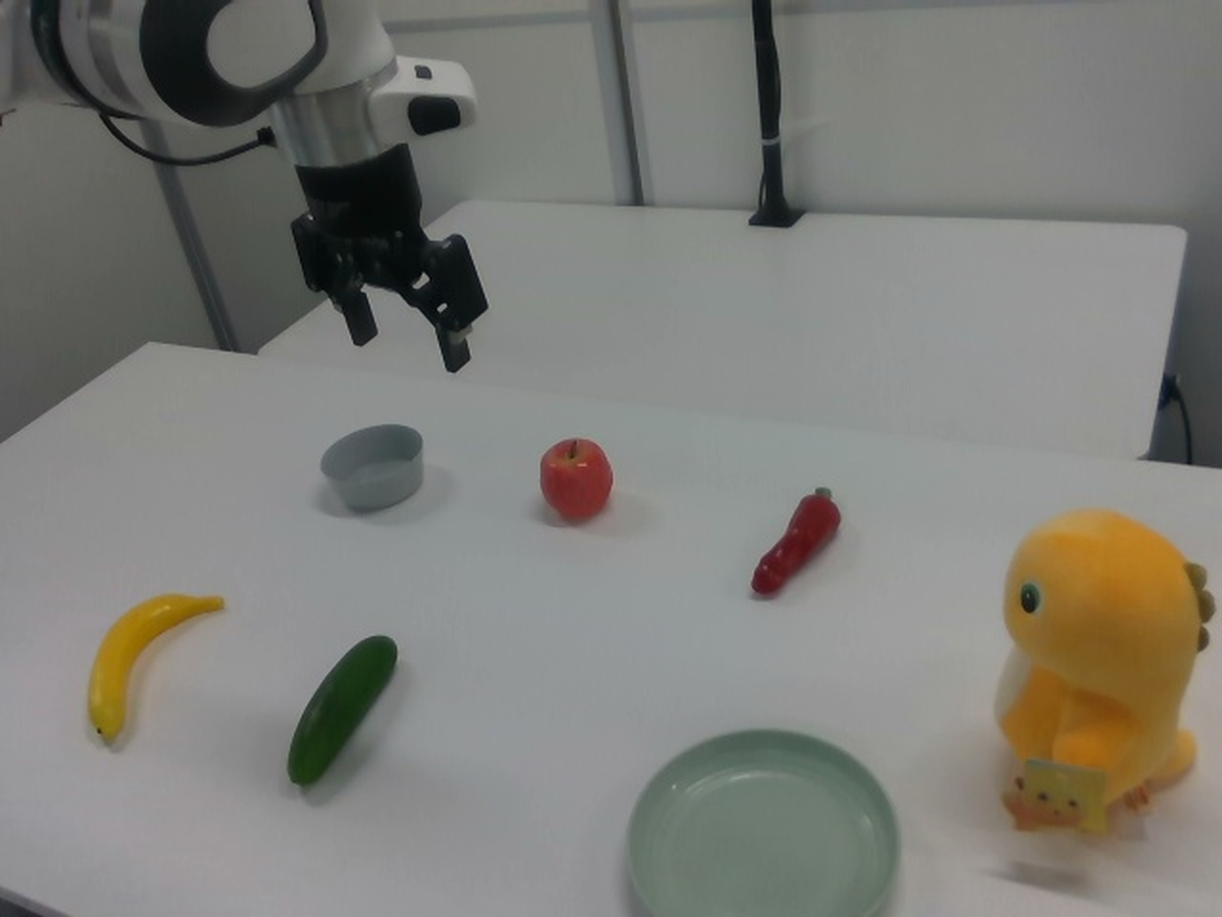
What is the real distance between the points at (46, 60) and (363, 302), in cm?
27.9
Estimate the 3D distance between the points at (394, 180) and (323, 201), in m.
0.05
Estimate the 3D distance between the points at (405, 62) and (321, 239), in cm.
14.9
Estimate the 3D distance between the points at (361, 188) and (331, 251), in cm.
12.1
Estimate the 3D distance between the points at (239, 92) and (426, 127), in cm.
13.9
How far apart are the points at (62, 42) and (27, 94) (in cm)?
4.7
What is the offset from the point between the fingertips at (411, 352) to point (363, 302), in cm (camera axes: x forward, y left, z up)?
0.7, 3.7, 3.8
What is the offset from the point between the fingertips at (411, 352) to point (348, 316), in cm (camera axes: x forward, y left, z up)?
-0.3, 4.6, 2.7
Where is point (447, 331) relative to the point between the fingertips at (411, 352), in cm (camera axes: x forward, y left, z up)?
-5.1, -3.4, 1.0
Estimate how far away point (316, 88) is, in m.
0.69
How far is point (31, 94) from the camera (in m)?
0.66
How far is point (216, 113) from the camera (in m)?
0.63
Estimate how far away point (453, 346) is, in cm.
82.2
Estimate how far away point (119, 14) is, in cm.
59.9
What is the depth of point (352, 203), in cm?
74.7
